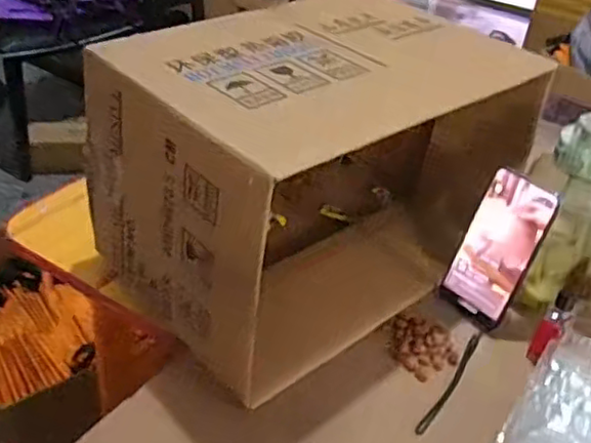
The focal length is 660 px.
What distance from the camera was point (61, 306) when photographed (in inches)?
50.38

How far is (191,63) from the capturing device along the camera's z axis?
619 mm

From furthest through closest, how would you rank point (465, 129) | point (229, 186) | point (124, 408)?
point (465, 129) → point (124, 408) → point (229, 186)

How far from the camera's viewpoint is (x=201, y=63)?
62.0 centimetres

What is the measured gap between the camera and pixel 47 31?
1927 millimetres

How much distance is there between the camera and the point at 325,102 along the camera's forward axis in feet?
1.878

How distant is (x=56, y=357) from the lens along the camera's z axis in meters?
1.219

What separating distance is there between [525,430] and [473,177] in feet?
1.103

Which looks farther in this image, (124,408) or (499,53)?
(499,53)

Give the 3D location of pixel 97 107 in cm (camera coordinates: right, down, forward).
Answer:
(-19.4, -11.3, 64.2)

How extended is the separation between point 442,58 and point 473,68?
0.033 metres

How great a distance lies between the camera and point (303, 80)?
602mm

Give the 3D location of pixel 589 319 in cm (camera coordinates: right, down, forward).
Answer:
(32.2, 10.5, 73.9)

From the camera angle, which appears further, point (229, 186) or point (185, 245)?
point (185, 245)

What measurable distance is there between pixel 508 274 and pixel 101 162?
1.428ft

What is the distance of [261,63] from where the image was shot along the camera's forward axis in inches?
24.68

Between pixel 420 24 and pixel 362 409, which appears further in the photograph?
pixel 420 24

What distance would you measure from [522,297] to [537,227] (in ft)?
0.348

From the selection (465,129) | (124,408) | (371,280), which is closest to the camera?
(124,408)

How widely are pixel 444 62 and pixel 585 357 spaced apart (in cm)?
31.4

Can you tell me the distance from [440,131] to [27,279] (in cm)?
91.9

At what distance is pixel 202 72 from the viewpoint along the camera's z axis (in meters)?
0.602

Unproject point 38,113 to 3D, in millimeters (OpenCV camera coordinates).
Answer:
(-787, -335, 2006)
